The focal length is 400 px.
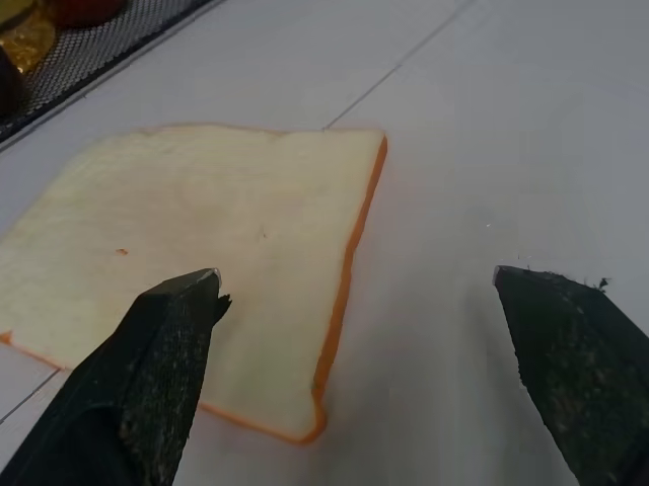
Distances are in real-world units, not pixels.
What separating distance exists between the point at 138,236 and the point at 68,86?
0.505 ft

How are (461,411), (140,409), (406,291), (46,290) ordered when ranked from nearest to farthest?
(140,409) < (461,411) < (406,291) < (46,290)

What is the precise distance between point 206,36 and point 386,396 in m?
0.260

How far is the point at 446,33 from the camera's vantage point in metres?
0.225

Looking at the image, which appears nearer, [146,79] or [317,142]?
[317,142]

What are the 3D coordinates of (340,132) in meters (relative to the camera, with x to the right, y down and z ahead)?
(0.008, -0.054, 0.188)

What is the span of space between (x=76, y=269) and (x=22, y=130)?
130 millimetres

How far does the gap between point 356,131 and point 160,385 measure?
0.149 meters

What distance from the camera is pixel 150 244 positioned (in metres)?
0.168

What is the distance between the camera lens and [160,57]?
0.264 m

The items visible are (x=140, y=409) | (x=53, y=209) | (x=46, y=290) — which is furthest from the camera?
(x=53, y=209)

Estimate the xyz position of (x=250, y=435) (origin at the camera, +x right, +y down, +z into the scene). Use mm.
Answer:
(-21, 55, 115)

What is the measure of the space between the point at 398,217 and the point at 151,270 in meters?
0.100

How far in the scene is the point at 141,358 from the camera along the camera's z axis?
62 millimetres

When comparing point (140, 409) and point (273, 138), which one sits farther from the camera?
point (273, 138)

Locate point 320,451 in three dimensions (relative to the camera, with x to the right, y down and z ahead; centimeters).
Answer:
(-0.1, 5.7, 11.1)

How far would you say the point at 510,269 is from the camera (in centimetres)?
9.8

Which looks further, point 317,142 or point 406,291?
point 317,142

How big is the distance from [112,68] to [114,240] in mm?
153

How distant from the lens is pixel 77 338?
0.149 m

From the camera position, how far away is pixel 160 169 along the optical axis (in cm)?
19.4

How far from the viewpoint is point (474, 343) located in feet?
0.401

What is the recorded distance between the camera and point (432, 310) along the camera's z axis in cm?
13.1
